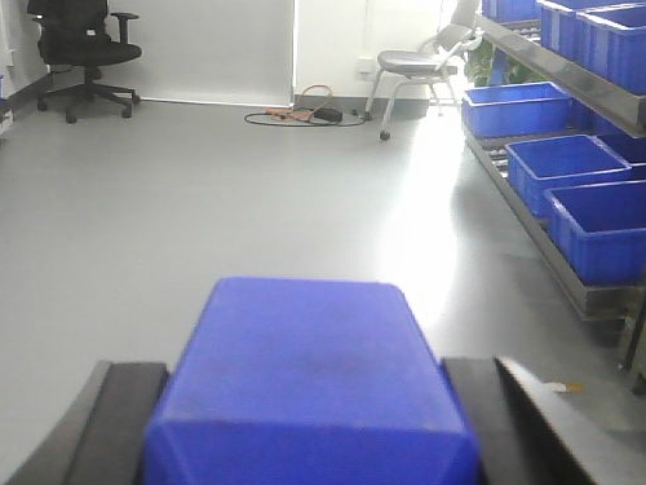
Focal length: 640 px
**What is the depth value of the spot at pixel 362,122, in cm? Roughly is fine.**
405 cm

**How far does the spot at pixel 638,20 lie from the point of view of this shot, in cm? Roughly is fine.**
193 cm

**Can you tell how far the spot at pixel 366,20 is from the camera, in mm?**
4080 mm

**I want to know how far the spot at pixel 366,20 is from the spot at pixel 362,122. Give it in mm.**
660 mm

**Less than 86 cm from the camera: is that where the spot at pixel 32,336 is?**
no

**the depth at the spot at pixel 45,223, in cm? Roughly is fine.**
252 cm

